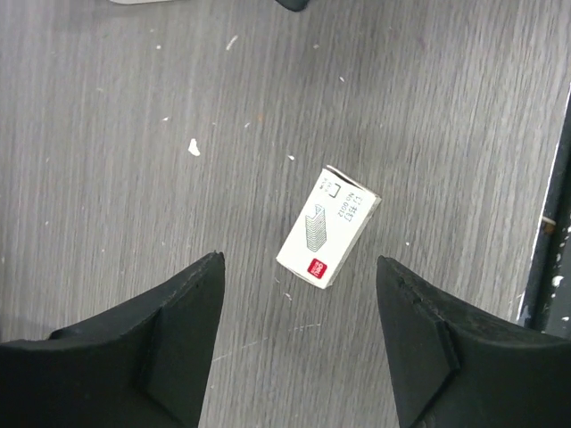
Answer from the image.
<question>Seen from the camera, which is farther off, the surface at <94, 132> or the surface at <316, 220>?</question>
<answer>the surface at <94, 132></answer>
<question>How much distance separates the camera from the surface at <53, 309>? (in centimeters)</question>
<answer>28.1 cm</answer>
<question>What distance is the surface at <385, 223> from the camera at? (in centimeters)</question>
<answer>19.7 cm</answer>
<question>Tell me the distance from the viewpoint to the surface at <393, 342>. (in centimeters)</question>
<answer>11.9 cm</answer>
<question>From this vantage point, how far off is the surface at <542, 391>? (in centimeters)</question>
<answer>4.9 cm</answer>
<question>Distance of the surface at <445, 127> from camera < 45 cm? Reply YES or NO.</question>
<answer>YES</answer>
